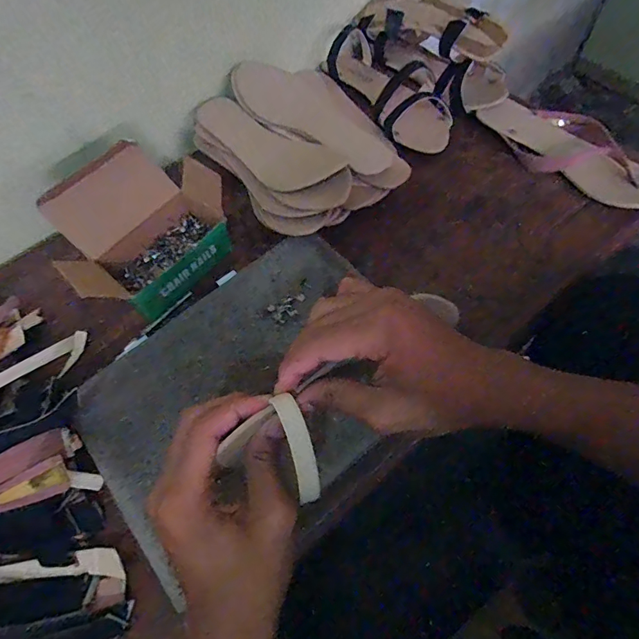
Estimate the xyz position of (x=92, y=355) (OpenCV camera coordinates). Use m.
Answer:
(-0.217, 0.034, 0.426)

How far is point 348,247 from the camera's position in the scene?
0.478 meters

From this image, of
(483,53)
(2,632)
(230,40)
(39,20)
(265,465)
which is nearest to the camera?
(265,465)

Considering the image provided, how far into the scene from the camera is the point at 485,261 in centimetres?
46.0

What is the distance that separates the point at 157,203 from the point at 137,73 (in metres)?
0.169

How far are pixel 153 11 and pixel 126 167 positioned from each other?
199 millimetres

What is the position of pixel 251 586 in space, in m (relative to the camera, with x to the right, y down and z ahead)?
(-0.036, 0.140, 0.234)

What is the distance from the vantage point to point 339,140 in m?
0.498

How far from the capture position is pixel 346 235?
0.477m

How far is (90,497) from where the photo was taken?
0.366 metres

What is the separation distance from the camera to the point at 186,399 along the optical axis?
15.58 inches

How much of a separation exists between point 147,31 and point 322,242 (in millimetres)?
319

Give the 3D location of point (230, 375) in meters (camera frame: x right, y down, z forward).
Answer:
(-0.081, 0.051, 0.404)

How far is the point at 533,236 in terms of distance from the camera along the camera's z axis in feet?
1.506

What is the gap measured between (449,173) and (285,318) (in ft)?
0.854

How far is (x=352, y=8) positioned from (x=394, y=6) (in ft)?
0.251

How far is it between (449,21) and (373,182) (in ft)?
0.717

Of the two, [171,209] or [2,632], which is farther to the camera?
[171,209]

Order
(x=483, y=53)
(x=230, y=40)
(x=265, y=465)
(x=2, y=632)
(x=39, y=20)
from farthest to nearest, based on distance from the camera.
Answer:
(x=230, y=40)
(x=483, y=53)
(x=39, y=20)
(x=2, y=632)
(x=265, y=465)

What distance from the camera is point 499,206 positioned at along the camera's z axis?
0.482 metres

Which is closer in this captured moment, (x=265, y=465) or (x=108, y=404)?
(x=265, y=465)

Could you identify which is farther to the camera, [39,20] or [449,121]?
[449,121]

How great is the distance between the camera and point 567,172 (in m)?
0.498
